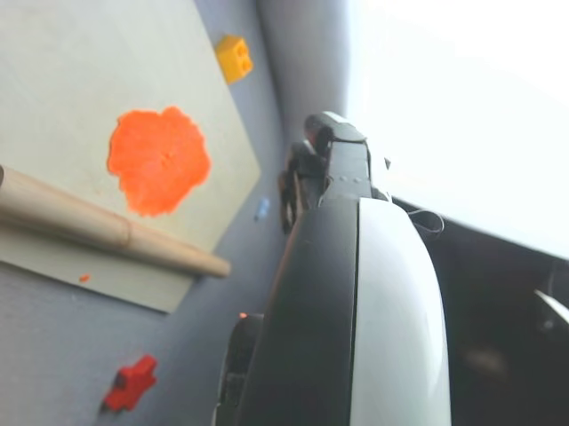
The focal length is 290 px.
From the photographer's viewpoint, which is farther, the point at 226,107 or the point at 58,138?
the point at 226,107

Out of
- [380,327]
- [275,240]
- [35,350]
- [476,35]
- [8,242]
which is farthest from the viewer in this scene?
[275,240]

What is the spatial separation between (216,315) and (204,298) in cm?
6.3

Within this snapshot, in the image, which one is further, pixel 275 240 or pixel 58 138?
pixel 275 240

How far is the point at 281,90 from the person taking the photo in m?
0.393

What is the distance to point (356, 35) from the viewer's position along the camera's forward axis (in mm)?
293

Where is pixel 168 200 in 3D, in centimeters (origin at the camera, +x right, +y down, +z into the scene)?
(-13.4, -2.3, 27.5)

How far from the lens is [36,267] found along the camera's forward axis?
186 mm

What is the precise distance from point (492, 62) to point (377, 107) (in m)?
0.133

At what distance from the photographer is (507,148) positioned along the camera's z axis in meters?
0.358

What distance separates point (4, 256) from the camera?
16.6 centimetres

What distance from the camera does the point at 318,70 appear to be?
0.343 m

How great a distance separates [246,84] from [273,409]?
0.343 meters

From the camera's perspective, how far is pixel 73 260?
208 mm

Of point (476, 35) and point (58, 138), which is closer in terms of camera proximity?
point (58, 138)

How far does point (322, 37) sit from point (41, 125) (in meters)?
0.265

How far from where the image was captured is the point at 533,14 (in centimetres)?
24.0

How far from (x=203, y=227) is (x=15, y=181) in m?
0.206

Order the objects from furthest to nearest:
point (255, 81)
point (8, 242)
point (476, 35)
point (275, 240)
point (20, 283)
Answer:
point (275, 240), point (255, 81), point (476, 35), point (20, 283), point (8, 242)

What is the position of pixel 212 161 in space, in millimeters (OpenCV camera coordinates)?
(-104, -68, 318)

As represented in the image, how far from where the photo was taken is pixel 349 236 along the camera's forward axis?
70 millimetres

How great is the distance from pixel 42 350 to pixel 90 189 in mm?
135

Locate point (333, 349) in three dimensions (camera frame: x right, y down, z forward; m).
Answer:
(0.005, 0.024, 0.054)
